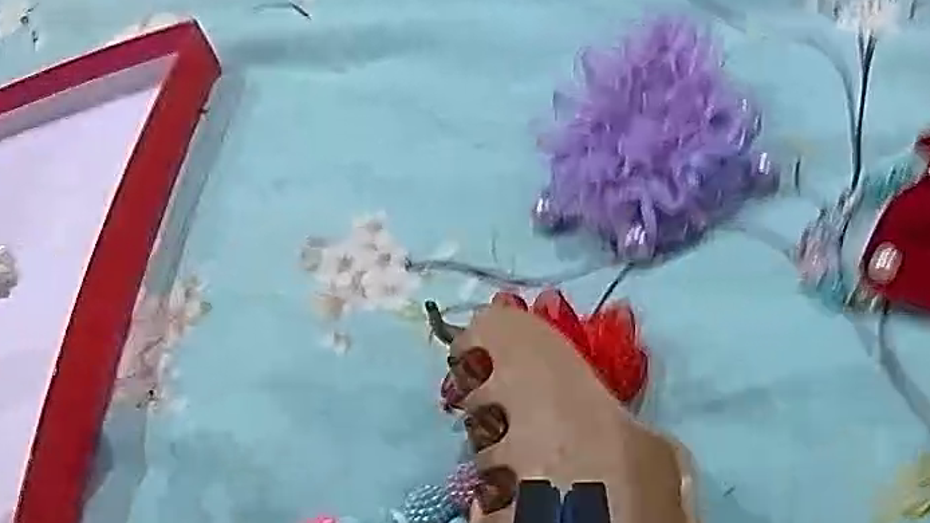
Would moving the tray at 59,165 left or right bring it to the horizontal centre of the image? right
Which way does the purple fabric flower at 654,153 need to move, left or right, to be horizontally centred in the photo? left
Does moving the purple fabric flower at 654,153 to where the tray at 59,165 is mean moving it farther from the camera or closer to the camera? farther
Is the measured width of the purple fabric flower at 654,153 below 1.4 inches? no
